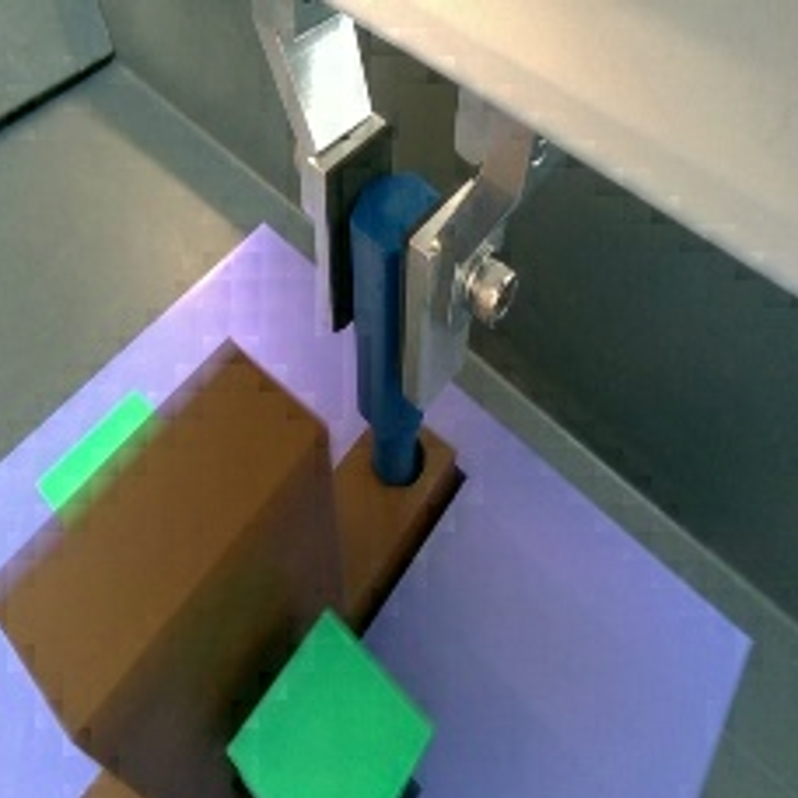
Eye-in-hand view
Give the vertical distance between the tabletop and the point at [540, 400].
About 0.000 meters
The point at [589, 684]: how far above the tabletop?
About 0.054 meters
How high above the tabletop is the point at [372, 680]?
About 0.108 meters
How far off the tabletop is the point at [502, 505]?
About 0.054 meters
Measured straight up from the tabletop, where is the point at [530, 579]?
About 0.054 meters
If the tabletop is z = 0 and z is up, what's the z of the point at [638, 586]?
About 0.054 meters
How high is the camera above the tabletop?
About 0.225 meters
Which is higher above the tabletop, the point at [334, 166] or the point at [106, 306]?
The point at [334, 166]
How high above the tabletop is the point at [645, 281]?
About 0.067 meters
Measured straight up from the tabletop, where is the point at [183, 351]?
About 0.053 meters
